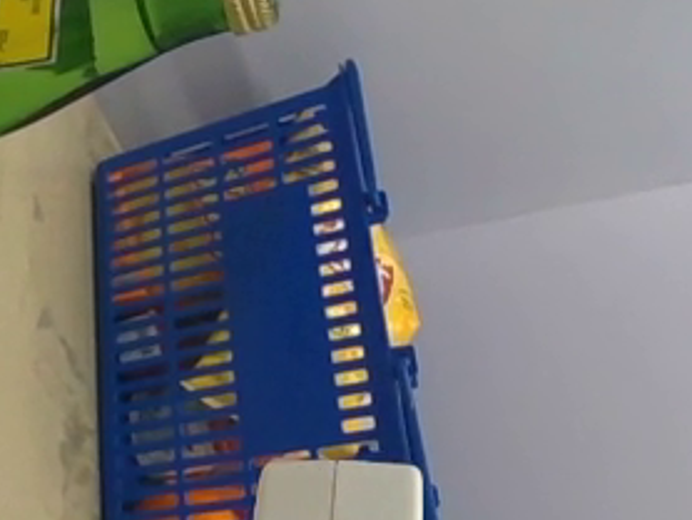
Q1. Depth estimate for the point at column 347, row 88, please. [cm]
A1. 71.9 cm

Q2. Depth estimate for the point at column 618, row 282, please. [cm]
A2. 96.1 cm

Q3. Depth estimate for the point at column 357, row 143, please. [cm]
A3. 69.4 cm

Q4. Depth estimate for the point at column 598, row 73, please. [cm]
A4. 84.9 cm

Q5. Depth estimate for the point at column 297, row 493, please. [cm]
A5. 11.4 cm

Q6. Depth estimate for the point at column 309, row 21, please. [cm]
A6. 76.1 cm

